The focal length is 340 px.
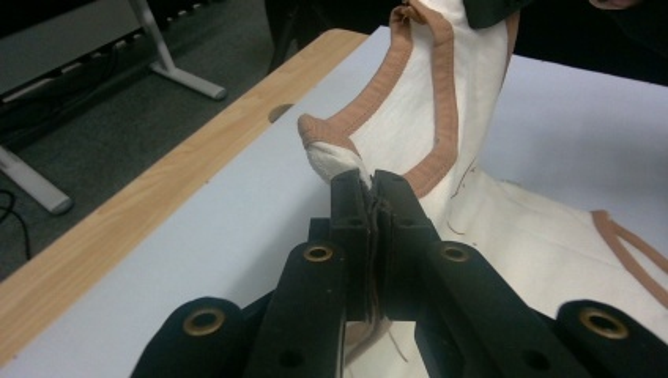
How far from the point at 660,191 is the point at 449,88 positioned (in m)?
0.29

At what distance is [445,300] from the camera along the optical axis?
62 millimetres

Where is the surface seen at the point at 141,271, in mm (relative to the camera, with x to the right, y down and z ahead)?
(-166, 71, 293)

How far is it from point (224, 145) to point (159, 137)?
115.6 cm

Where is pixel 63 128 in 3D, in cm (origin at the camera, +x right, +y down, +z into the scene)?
(-117.6, -26.6, 147.5)

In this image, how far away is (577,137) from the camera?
37.2 cm

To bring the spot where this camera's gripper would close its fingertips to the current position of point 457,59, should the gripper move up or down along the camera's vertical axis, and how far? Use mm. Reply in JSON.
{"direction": "up", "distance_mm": 77}

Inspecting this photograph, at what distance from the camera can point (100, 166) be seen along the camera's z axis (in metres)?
1.31

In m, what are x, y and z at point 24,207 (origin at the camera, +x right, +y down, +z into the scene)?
(-1.091, 0.062, 1.195)

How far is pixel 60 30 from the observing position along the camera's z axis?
51.93 inches

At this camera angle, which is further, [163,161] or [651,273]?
[163,161]

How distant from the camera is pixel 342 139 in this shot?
13.4 centimetres

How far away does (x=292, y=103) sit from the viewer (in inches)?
18.80

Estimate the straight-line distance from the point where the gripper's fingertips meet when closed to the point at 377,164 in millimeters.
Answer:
44

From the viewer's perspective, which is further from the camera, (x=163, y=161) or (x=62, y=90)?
(x=62, y=90)

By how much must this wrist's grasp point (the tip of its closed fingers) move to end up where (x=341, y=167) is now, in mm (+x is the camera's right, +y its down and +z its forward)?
(-7, -15, 5)

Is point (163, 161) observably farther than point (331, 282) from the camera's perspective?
Yes

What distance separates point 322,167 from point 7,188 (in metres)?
1.66

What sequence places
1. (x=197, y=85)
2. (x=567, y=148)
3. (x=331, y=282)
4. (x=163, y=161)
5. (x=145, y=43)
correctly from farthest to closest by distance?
(x=145, y=43) → (x=197, y=85) → (x=163, y=161) → (x=567, y=148) → (x=331, y=282)

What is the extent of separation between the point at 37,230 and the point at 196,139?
1087 millimetres

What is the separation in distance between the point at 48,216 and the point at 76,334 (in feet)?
3.93

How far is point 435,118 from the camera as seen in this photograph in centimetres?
17.2

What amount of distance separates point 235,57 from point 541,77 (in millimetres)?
1641

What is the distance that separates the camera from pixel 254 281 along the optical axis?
0.921 feet

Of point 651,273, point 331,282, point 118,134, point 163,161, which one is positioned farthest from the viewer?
point 118,134

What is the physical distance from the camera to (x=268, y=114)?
463mm

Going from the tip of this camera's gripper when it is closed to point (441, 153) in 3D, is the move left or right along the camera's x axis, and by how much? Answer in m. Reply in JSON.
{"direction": "right", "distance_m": 0.043}
